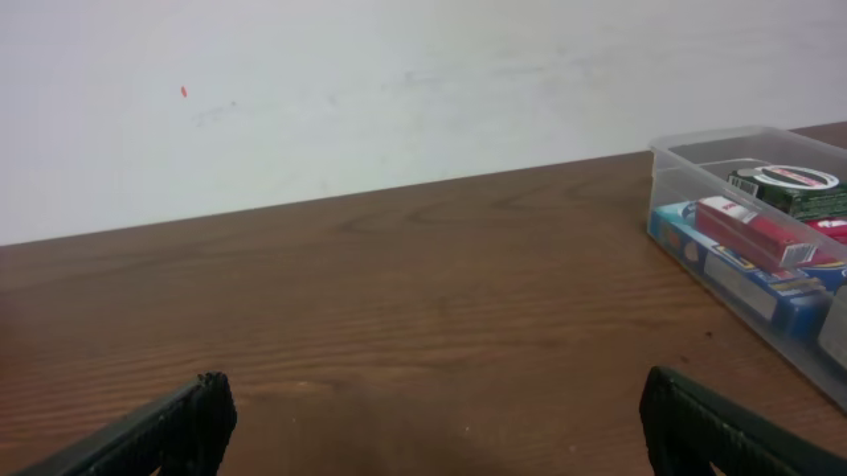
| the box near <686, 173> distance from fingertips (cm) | 37.3 |
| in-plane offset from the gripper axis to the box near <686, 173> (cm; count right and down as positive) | [22.9, 4.1] |
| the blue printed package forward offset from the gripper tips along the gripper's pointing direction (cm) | 18.5 |
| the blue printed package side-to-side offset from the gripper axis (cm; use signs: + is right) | 25.9 |
